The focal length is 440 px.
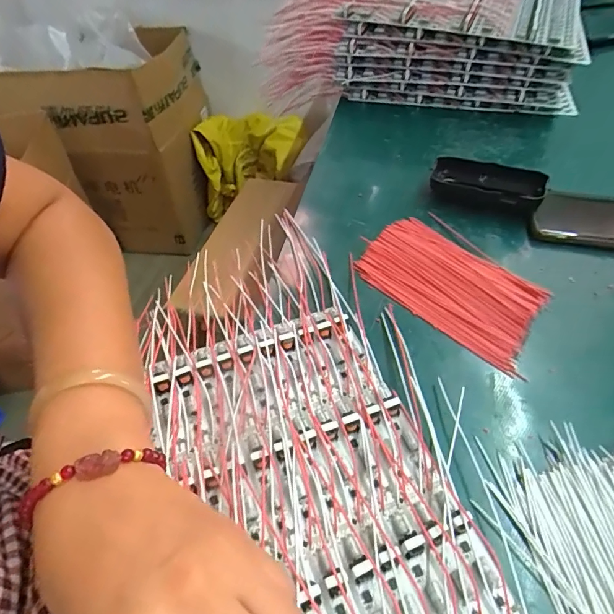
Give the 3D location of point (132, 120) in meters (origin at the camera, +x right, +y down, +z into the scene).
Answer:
(-0.447, -0.479, 1.126)

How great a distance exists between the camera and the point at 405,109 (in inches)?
22.24

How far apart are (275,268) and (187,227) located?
108.0cm

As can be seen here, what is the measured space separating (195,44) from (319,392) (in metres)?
1.29

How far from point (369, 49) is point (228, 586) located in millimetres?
584

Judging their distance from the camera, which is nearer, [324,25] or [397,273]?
[397,273]

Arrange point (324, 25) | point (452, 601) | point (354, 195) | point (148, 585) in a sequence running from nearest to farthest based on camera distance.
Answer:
point (148, 585) → point (452, 601) → point (324, 25) → point (354, 195)

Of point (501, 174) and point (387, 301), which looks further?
point (501, 174)

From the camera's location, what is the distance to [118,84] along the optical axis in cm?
108.9

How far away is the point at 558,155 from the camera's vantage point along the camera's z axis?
92.4 cm

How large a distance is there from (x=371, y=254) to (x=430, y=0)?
14.27 inches

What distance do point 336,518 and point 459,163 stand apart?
0.36 meters

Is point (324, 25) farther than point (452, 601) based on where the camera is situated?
Yes

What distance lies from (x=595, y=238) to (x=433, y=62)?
0.971 feet

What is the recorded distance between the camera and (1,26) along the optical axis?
1.32 m

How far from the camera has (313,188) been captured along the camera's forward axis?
0.84 metres

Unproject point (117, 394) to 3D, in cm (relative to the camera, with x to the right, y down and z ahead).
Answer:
(-10.0, 4.6, 23.3)

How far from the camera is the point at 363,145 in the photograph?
0.67 meters

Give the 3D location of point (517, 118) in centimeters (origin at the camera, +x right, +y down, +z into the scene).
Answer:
(27.0, -24.1, 56.1)

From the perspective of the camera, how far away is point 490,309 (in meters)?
0.34

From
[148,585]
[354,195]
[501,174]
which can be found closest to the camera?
[148,585]

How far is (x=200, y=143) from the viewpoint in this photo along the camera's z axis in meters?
1.31

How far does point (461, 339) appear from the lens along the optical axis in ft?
1.09
